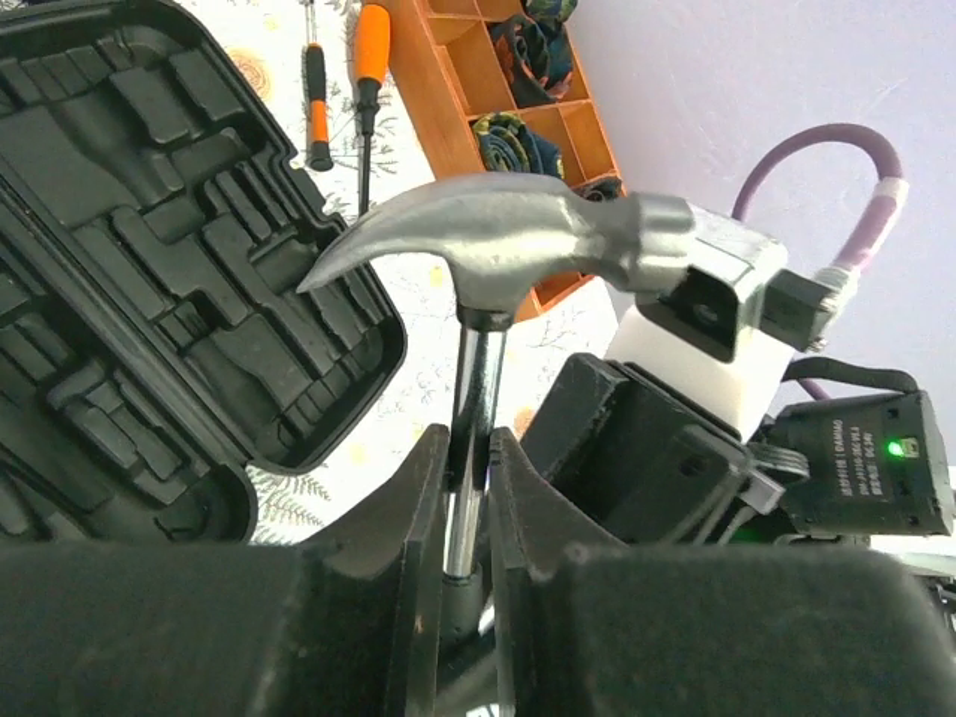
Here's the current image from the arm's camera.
Operator: how much further does the gripper need to advance to be level with the hammer seen at (505, 232)
Robot: ~0.6 centimeters
Operator: How far must I translate sideways so my jaws align with the hammer seen at (505, 232)?
Robot: right 0.8 centimeters
Operator: Distance of the black-and-orange screwdriver seen at (374, 30) from the gripper fingertips?
Robot: ~41.0 centimeters
Operator: is the case seen at (168, 362) more right than the gripper fingers
Robot: no
Operator: Determine the axial distance between the fingertips and the case seen at (168, 362).
Robot: ~10.1 centimeters
